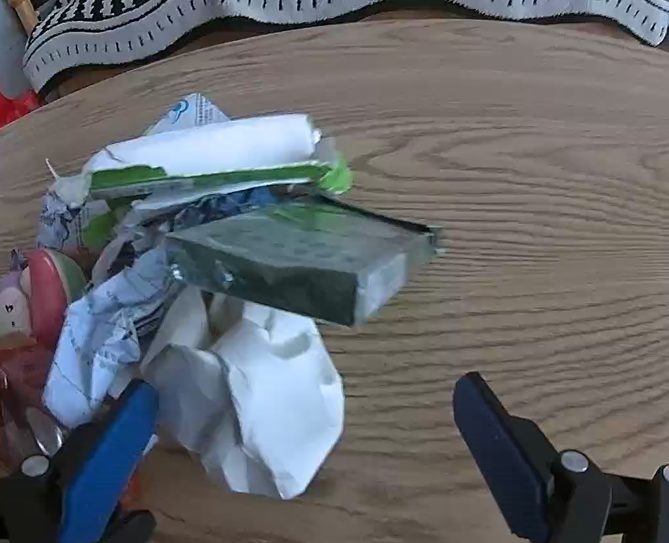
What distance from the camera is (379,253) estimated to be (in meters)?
0.10

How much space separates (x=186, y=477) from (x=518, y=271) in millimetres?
158

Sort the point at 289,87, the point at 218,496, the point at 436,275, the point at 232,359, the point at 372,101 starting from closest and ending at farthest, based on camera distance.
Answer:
the point at 232,359, the point at 218,496, the point at 436,275, the point at 372,101, the point at 289,87

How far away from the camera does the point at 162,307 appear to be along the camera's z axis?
111 millimetres

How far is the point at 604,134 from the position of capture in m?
0.20

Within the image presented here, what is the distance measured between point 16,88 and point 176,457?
56.61 inches

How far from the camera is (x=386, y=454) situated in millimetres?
127

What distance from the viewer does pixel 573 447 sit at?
4.55 inches

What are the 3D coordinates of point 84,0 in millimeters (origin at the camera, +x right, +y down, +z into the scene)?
(-599, -675, 659)

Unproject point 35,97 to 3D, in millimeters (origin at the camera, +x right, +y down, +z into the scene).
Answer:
(-822, -493, 796)

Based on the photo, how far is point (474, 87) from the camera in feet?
0.78

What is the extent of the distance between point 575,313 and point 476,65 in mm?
201

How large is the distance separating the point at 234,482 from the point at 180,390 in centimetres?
3.2

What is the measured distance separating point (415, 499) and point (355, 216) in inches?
3.92

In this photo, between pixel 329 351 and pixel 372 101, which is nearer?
pixel 329 351

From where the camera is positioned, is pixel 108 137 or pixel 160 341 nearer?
pixel 160 341

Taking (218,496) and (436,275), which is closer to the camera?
(218,496)

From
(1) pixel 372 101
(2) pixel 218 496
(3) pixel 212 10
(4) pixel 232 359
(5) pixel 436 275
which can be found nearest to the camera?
(4) pixel 232 359

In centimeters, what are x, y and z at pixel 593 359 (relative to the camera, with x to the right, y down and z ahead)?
(10.4, 3.5, 13.2)

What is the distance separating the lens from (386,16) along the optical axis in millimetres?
675

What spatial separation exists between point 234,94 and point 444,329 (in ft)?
0.75

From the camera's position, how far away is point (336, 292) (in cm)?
8.2

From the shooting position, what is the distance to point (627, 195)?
0.567 ft
